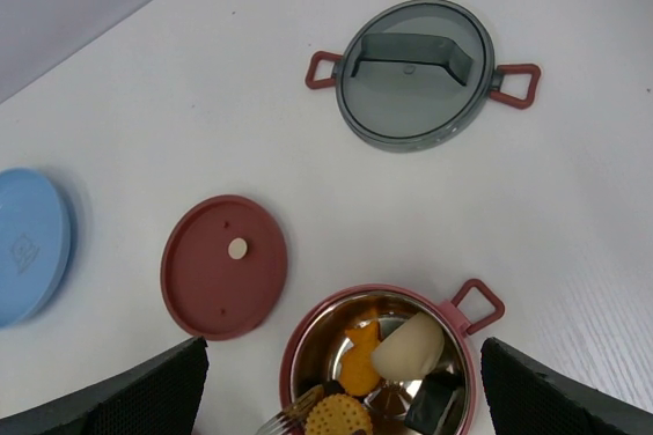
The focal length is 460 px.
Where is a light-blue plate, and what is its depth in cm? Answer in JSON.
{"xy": [26, 225], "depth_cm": 55.7}
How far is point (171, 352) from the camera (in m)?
0.126
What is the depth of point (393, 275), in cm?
39.6
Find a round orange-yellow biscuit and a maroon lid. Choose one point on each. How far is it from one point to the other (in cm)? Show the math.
Round orange-yellow biscuit: at (340, 415), depth ~ 31.8 cm
Maroon lid: at (219, 294), depth ~ 45.0 cm
Difference across the image ~ 14.8 cm
Depth difference = 45.0 - 31.8 = 13.2 cm
Total distance = sqrt(difference across the image**2 + depth difference**2) = sqrt(14.8**2 + 13.2**2) = 19.8 cm
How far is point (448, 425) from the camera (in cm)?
32.2
